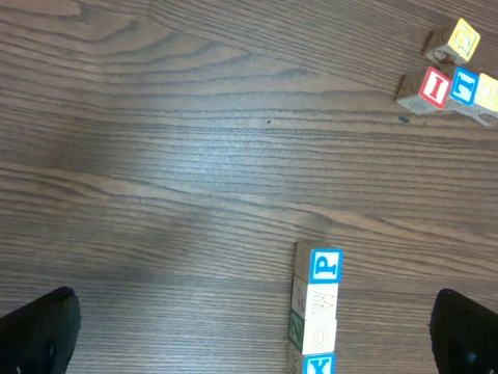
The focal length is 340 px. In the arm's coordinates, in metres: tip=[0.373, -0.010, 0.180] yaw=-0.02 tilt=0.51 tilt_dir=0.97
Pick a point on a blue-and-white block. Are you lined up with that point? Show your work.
Blue-and-white block: at (319, 258)
Where the gripper would land: (180, 221)
Error right in the image ~ 0.110 m
Error up in the image ~ -0.029 m
Image right, in the arm's axes = (cos(yaw), sin(yaw)) = (cos(-0.02), sin(-0.02)) = (1.000, -0.020)
Image up, in the arm's axes = (-sin(yaw), cos(yaw)) = (0.020, 1.000)
Move = error right * image right + error up * image up = 0.110 * (1.000, -0.020) + (-0.029) * (0.020, 1.000) = (0.109, -0.031) m
New position = tip + move = (0.373, -0.010) + (0.109, -0.031) = (0.482, -0.041) m
Length of the move = sqrt(0.109**2 + (-0.031)**2) = 0.113 m
Lined up (within 0.02 m)? 0.113 >= 0.02, so no
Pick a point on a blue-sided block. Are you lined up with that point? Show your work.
Blue-sided block: at (464, 79)
Where the gripper would land: (180, 221)
Error right in the image ~ 0.257 m
Error up in the image ~ 0.131 m
Image right, in the arm's axes = (cos(yaw), sin(yaw)) = (cos(-0.02), sin(-0.02)) = (1.000, -0.020)
Image up, in the arm's axes = (-sin(yaw), cos(yaw)) = (0.020, 1.000)
Move = error right * image right + error up * image up = 0.257 * (1.000, -0.020) + 0.131 * (0.020, 1.000) = (0.260, 0.126) m
New position = tip + move = (0.373, -0.010) + (0.260, 0.126) = (0.633, 0.116) m
Length of the move = sqrt(0.260**2 + 0.126**2) = 0.289 m
Lined up (within 0.02 m)? 0.289 >= 0.02, so no
